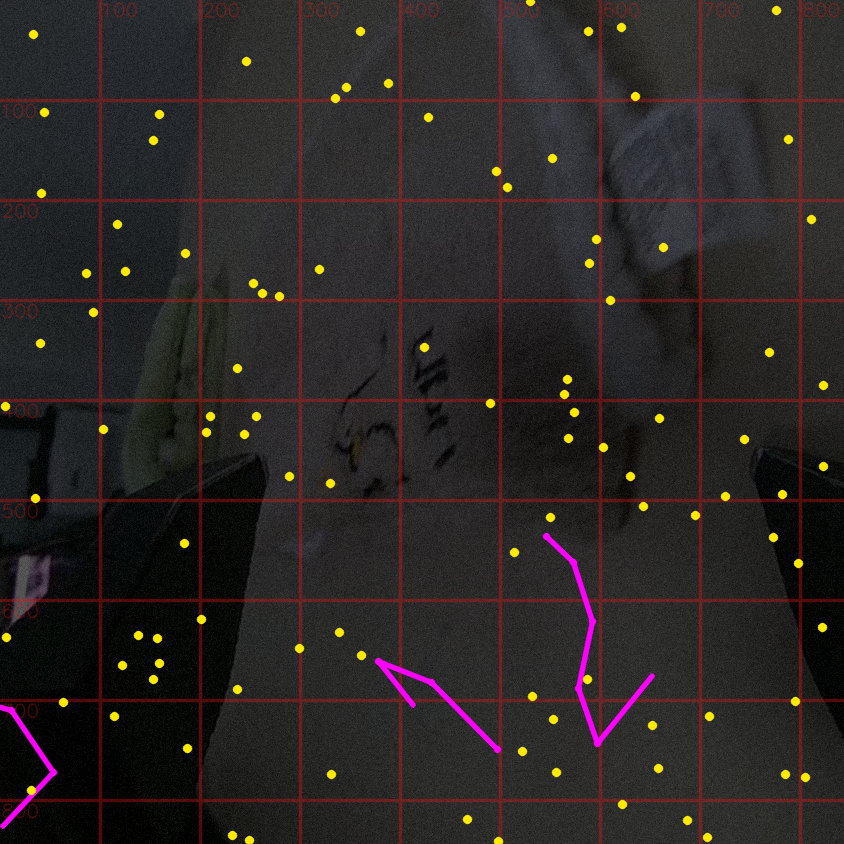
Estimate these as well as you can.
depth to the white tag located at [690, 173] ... 4.2in
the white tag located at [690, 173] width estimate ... 0.9in
